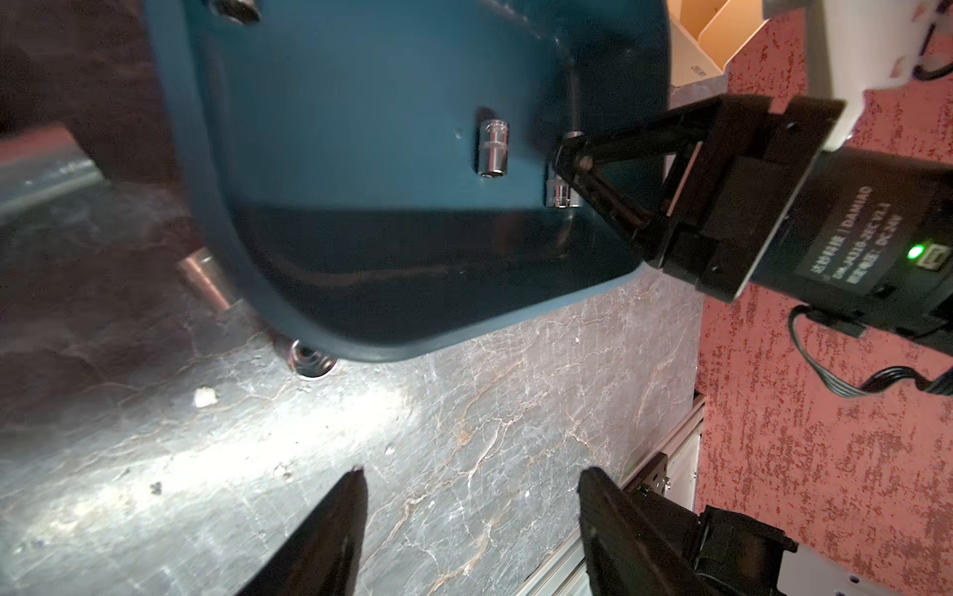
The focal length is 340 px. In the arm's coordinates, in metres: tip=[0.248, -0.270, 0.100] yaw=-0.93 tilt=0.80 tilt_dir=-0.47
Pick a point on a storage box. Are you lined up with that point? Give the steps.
Storage box: at (722, 38)
Spot straight below the gripper: (346, 388)
Offset right in the image ≈ 0.355 m
Offset up in the image ≈ 0.245 m
Image right, in the arm's axes = (cos(yaw), sin(yaw)) = (cos(-0.93), sin(-0.93)) = (0.598, -0.802)
Image up, in the arm's axes = (-sin(yaw), cos(yaw)) = (0.802, 0.598)
Move = offset right × image right + offset up × image up = 0.355 × (0.598, -0.802) + 0.245 × (0.802, 0.598) = (0.409, -0.138) m
Target = tip + move = (0.248, -0.270) + (0.409, -0.138) = (0.657, -0.408) m
Distance to move = √(0.409² + (-0.138)²) = 0.432 m
Lined up (within 0.02 m)? 0.432 ≥ 0.02, so no
